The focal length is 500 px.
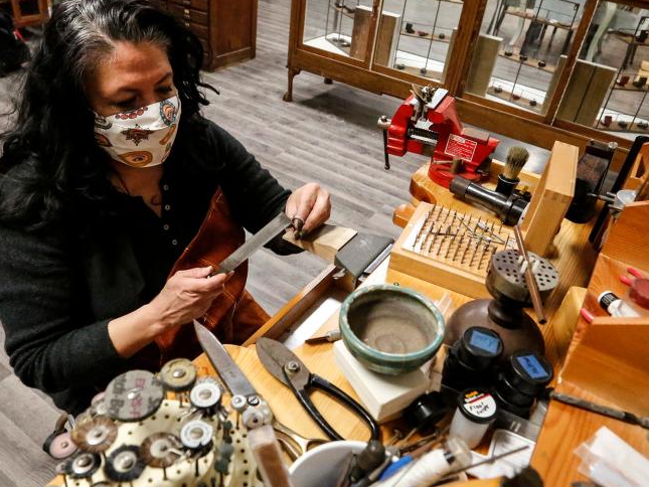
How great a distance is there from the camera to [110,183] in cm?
118

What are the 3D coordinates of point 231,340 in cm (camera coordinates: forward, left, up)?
(140, 25, -27)

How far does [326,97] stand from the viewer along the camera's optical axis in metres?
4.62

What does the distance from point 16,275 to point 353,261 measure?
0.66 metres

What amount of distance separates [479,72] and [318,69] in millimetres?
1288

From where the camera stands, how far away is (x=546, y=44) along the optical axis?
3.23 metres

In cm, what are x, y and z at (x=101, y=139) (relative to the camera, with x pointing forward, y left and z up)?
(114, 47, 22)

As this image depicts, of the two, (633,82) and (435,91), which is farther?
(633,82)

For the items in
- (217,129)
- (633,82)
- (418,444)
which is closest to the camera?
(418,444)

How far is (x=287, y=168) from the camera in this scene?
3.41 m

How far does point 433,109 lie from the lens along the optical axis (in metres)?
1.44

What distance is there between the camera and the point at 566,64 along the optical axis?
9.83ft

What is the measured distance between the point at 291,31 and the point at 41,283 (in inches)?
135

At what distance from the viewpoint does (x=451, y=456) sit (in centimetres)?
49

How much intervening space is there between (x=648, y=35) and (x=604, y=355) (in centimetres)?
288

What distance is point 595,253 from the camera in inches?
47.5

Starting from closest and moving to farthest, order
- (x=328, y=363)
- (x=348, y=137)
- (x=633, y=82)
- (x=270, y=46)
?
1. (x=328, y=363)
2. (x=633, y=82)
3. (x=348, y=137)
4. (x=270, y=46)

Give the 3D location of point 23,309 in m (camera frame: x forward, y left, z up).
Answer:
(1.04, 0.59, -0.13)

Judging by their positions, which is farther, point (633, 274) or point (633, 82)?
point (633, 82)

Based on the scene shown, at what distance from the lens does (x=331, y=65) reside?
13.1ft

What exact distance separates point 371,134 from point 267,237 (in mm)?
3153

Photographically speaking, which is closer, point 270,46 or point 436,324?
point 436,324

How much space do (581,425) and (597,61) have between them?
297cm
